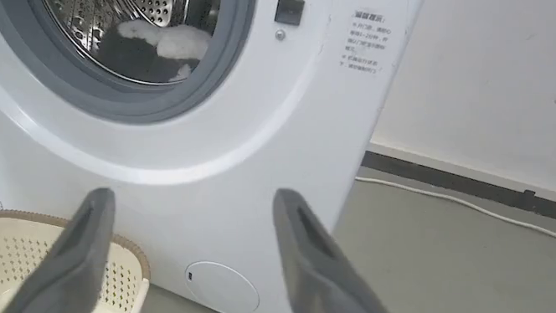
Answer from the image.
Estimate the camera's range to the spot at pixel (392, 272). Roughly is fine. Seen from the camera, the spot at pixel (392, 272) lies at a depth of 79 cm.
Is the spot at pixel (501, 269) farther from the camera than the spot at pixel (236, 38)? yes
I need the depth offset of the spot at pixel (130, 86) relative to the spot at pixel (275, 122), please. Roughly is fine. The camera's distance to the spot at pixel (130, 86) is greater than its distance to the spot at pixel (275, 122) by 11 cm.
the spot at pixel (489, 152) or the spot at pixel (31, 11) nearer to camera Of the two, the spot at pixel (489, 152) and the spot at pixel (31, 11), the one nearest the camera is the spot at pixel (31, 11).
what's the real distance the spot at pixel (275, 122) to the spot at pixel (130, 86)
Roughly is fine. The spot at pixel (275, 122) and the spot at pixel (130, 86) sit about 23 cm from each other.
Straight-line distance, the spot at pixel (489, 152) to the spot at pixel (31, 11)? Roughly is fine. The distance of the spot at pixel (489, 152) from the spot at pixel (31, 11) is about 89 cm.
